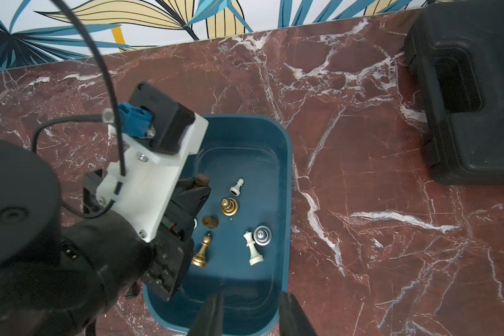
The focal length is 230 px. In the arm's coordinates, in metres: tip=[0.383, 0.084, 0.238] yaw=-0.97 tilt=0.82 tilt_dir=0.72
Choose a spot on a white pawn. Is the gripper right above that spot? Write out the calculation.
White pawn: at (256, 258)
Going straight down, the gripper lands at: (270, 278)
Gap right in the picture ≈ -0.017 m
Gap up in the picture ≈ 0.023 m
Picture right, in the arm's axes = (cos(yaw), sin(yaw)) = (cos(-0.97), sin(-0.97)) = (0.565, -0.825)
Picture up, in the arm's axes = (-sin(yaw), cos(yaw)) = (0.825, 0.565)
Move = gap right · picture right + gap up · picture up = -0.017 · (0.565, -0.825) + 0.023 · (0.825, 0.565) = (0.009, 0.027) m
New position = tip + move = (0.383, 0.084) + (0.009, 0.027) = (0.392, 0.111) m
Distance to move = √(0.009² + 0.027²) = 0.028 m
Lined up (within 0.02 m)? 0.028 ≥ 0.02, so no
